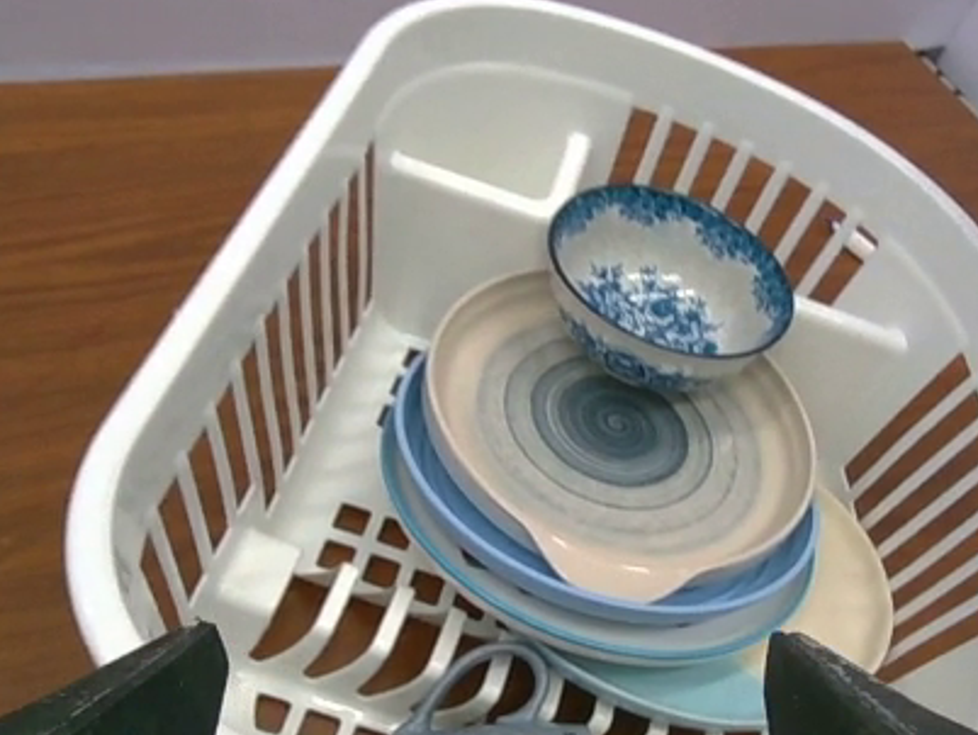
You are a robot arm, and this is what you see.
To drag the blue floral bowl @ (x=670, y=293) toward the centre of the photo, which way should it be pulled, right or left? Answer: Left.
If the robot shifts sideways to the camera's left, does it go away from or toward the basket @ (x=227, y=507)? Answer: Toward.
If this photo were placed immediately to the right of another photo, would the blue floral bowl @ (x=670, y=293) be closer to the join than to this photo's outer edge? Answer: No.
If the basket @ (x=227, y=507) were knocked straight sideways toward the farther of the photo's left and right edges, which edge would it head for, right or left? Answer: Right.
